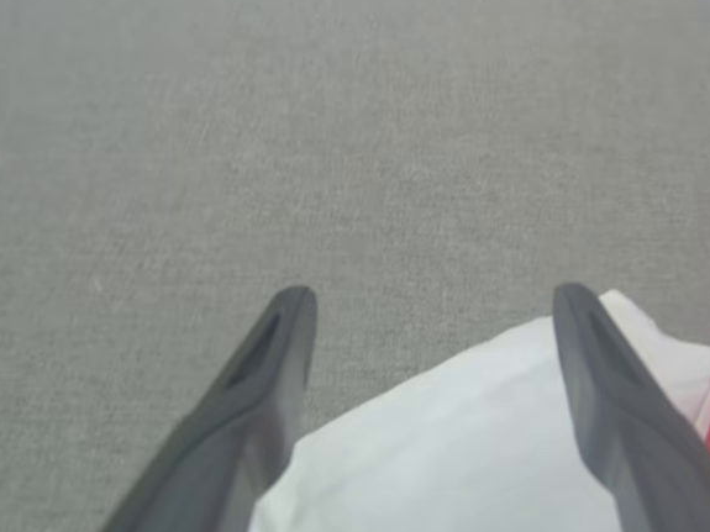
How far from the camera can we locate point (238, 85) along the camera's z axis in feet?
0.973

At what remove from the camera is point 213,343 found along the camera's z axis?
0.679 ft

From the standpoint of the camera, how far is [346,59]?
30.6 centimetres

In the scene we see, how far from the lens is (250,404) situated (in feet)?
0.266

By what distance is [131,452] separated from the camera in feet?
0.617

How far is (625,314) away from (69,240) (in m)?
0.204

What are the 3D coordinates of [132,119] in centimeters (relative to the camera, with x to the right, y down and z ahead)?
(-9.8, -6.6, 28.7)

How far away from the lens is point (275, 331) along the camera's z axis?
9.3 cm

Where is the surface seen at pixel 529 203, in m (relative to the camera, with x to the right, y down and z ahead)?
(0.068, -0.025, 0.232)

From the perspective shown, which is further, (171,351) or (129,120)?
(129,120)

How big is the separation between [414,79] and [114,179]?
5.49 inches

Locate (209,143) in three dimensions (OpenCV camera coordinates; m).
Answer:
(-0.061, -0.052, 0.271)

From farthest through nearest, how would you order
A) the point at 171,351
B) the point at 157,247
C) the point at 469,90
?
the point at 469,90
the point at 157,247
the point at 171,351

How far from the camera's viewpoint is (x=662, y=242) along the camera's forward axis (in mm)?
215

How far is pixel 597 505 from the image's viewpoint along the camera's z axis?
0.535 feet

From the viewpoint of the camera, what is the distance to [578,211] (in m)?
0.227

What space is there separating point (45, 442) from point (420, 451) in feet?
0.365

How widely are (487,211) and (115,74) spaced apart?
19.8cm

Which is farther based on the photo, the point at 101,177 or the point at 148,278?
the point at 101,177

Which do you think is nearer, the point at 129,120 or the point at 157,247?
the point at 157,247

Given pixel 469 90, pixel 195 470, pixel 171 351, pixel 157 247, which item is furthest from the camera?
pixel 469 90

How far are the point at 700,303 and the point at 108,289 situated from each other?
209 mm

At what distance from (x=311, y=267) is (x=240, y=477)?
14.8 cm
